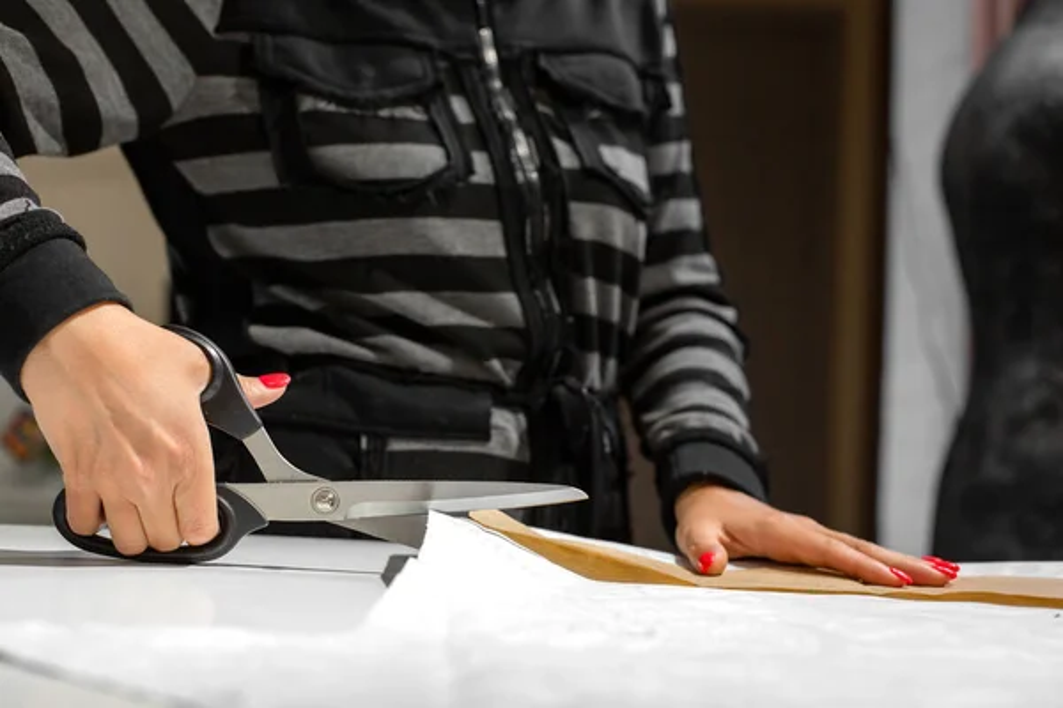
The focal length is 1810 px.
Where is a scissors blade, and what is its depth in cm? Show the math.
Position in the image: (394, 498)
Edges: (231, 487), (585, 494)
Apparent size = sqrt((585 - 231)^2 + (494 - 487)^2) = 354 px
True size: about 17.3 cm
Depth = focal length * true size / apparent size = 1810 * 17.3 / 354 = 88.5 cm
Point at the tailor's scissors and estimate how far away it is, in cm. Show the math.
Position in the image: (312, 491)
Edges: (62, 491), (583, 496)
Apparent size = sqrt((583 - 62)^2 + (496 - 491)^2) = 521 px
True size: about 25.2 cm
Depth = focal length * true size / apparent size = 1810 * 25.2 / 521 = 87.5 cm
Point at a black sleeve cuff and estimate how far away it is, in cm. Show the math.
Position in the image: (702, 471)
Edges: (658, 482), (762, 466)
Apparent size = sqrt((762 - 658)^2 + (482 - 466)^2) = 105 px
True size: about 6.6 cm
Depth = focal length * true size / apparent size = 1810 * 6.6 / 105 = 113.8 cm
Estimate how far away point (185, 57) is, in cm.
103.8
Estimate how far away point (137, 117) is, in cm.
102.6
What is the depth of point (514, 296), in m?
1.117
